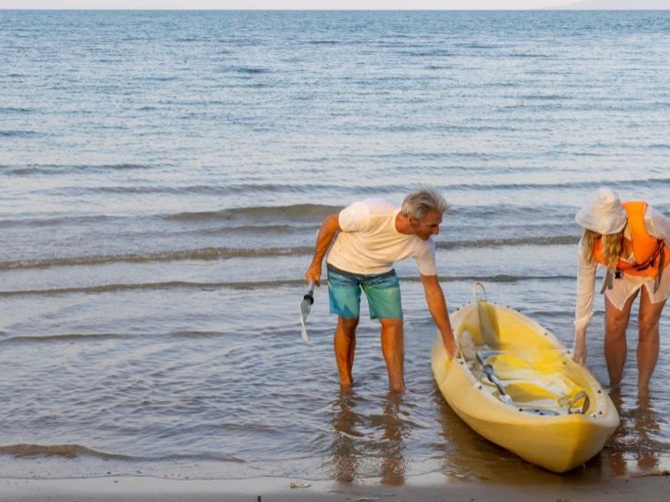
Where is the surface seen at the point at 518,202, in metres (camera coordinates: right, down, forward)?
(2.49, -0.66, 13.94)

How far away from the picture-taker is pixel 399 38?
60752mm

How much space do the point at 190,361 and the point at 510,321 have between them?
230 centimetres

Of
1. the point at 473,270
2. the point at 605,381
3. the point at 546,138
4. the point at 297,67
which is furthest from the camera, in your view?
the point at 297,67

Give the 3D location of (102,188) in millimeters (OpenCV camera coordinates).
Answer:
(-3276, -877, 14220)

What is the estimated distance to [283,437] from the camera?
228 inches

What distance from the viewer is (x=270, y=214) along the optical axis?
1295 centimetres

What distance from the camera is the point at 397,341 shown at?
649 cm

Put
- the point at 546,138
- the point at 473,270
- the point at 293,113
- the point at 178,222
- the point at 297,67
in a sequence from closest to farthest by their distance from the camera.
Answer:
1. the point at 473,270
2. the point at 178,222
3. the point at 546,138
4. the point at 293,113
5. the point at 297,67

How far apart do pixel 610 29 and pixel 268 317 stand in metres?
73.6

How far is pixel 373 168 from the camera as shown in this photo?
1652 centimetres

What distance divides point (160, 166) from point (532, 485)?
39.4 ft

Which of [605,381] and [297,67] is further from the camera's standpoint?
[297,67]

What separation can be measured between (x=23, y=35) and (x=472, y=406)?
2346 inches

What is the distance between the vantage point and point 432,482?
16.7 feet

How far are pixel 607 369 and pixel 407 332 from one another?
178 cm

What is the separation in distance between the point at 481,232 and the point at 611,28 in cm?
7142

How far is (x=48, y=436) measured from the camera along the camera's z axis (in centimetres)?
571

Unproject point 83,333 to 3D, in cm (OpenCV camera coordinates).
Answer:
(-198, 65, 792)

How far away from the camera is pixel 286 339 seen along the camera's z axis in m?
7.84

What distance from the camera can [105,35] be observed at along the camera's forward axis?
62.8 metres

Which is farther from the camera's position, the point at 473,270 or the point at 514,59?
the point at 514,59

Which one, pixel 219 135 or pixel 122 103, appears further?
pixel 122 103
